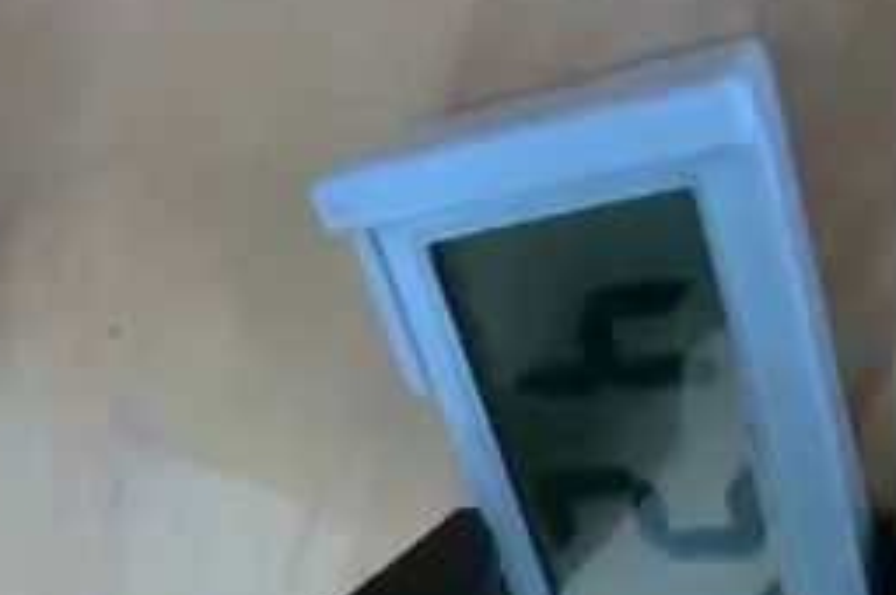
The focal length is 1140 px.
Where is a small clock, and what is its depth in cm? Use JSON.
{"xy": [579, 225], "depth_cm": 8.5}
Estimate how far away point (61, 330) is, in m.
0.115
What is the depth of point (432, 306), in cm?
9.0
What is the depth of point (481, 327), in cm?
9.1
